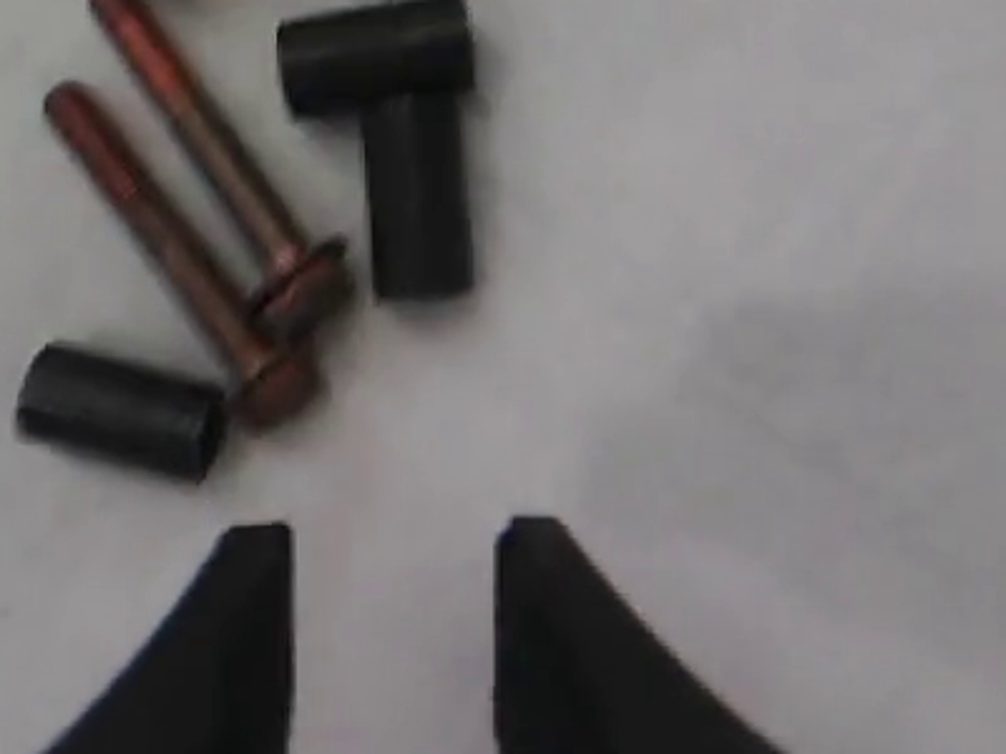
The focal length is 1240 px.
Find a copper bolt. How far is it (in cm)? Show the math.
Position in the image: (280, 383)
Edge pixels: (83, 87), (294, 415)
Span in the image = sqrt((294 - 83)^2 + (415 - 87)^2) = 390 px
Real span ≈ 7.3 cm
Depth = focal length * real span / span in the image = 1240 * 7.3 / 390 = 23.2 cm
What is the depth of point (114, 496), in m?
0.229
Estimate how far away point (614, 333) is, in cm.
22.2
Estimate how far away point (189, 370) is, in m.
0.229
